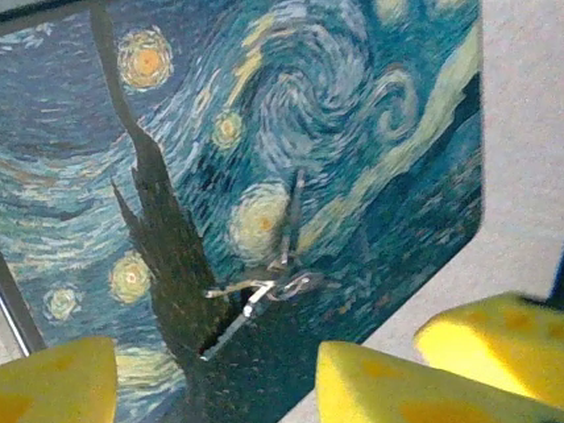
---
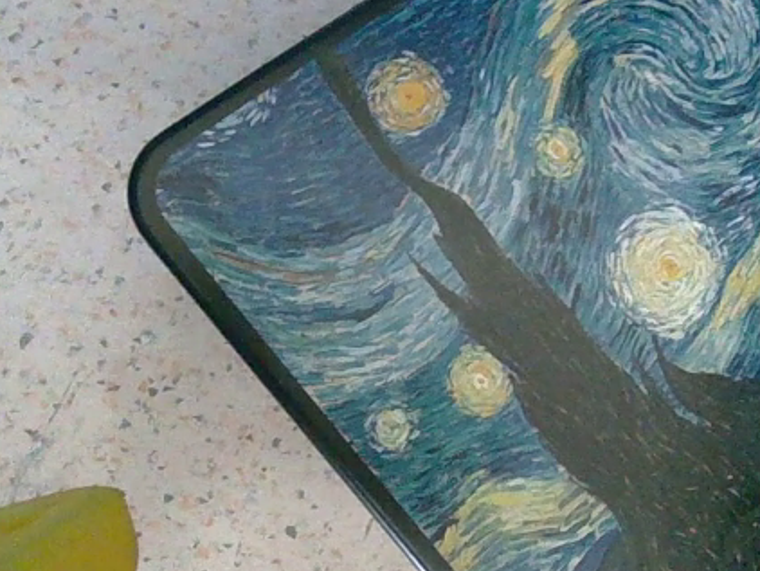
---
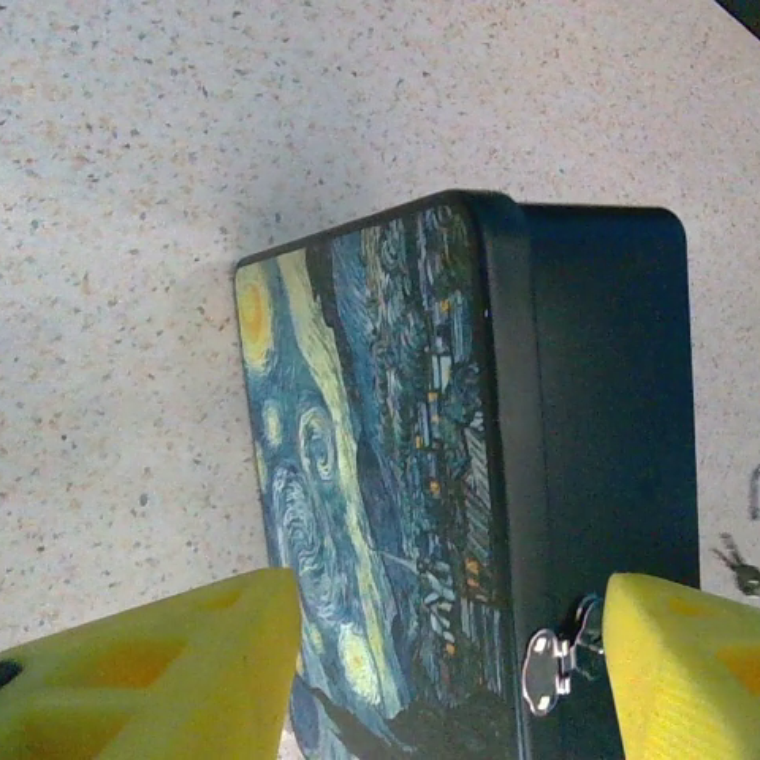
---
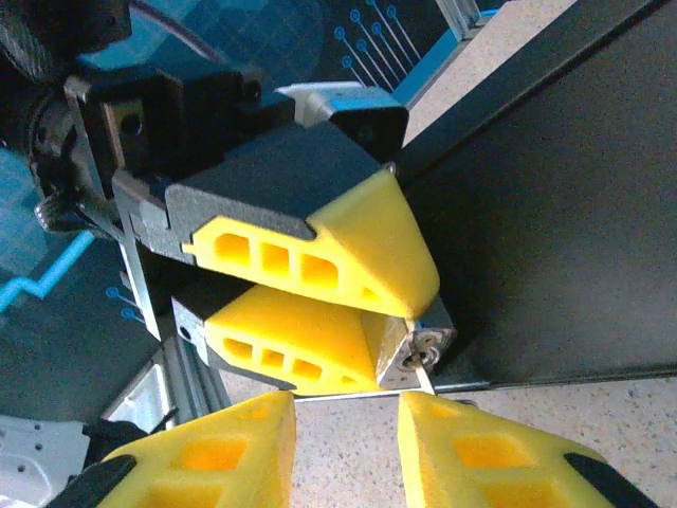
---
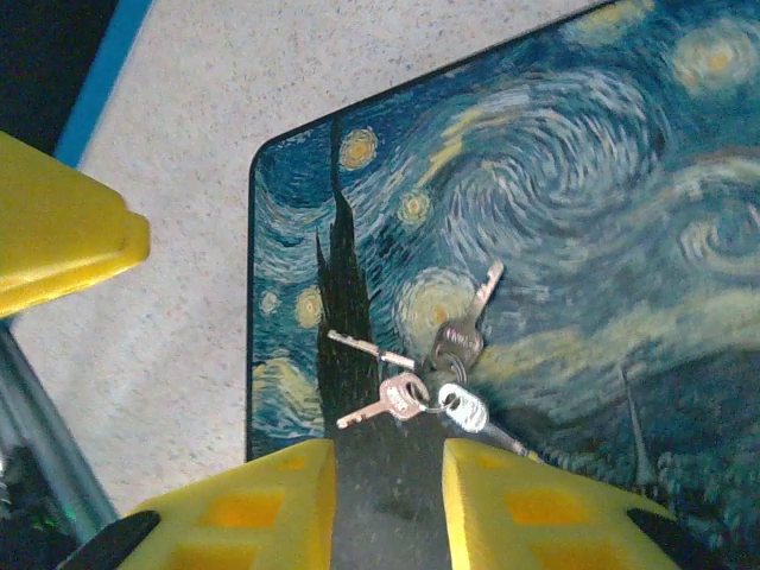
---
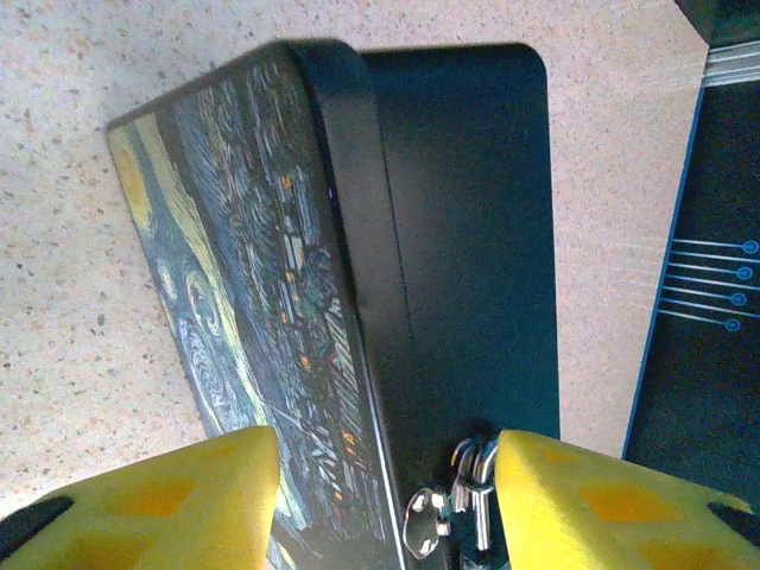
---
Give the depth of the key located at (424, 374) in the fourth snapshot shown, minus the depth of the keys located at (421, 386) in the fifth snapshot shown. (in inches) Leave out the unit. -1.2
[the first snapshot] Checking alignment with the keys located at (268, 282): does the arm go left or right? right
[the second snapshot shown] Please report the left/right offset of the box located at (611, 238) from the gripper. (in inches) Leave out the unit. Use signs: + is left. -1.2
